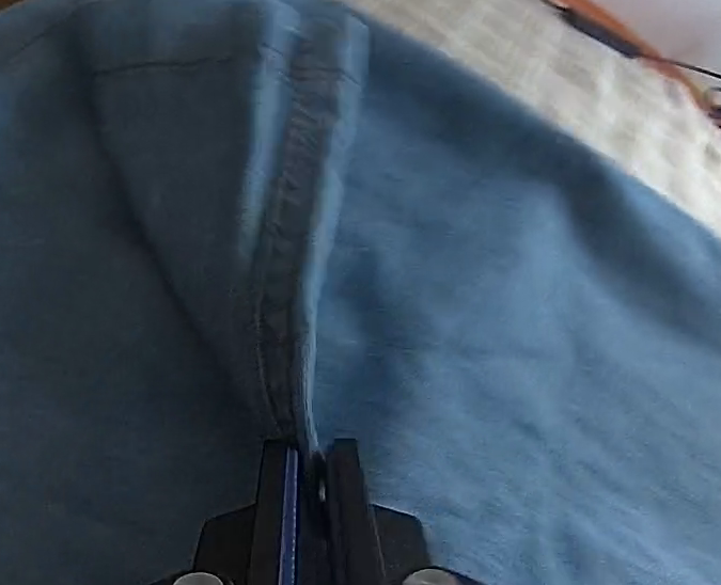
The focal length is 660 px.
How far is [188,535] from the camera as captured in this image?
0.373 ft

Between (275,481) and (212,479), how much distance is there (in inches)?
1.11

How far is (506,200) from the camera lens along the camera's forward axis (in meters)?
0.20

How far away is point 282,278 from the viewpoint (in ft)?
0.41

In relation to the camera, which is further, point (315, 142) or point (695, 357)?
point (695, 357)

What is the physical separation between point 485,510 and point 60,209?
118 mm

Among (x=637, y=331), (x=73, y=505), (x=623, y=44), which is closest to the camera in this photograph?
(x=73, y=505)

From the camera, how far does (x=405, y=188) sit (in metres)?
0.19

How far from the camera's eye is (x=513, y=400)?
15.5 cm

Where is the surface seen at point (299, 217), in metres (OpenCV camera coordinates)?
(-0.012, -0.015, 0.134)

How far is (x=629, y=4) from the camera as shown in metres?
0.52

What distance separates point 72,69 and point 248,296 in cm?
10.0

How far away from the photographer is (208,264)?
0.423ft

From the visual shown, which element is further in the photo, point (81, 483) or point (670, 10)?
point (670, 10)

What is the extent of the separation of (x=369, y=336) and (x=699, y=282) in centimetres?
12.6

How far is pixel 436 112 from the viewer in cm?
21.9

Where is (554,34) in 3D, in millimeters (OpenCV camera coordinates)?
(134, -173, 411)

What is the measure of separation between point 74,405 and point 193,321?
31mm

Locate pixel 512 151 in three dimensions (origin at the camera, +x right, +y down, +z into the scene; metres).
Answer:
(0.051, -0.047, 0.214)

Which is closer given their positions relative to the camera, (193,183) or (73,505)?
(73,505)

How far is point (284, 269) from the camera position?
0.13m

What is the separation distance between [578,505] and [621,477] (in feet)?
0.07

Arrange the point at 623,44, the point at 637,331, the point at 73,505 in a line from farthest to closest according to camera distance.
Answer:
the point at 623,44, the point at 637,331, the point at 73,505
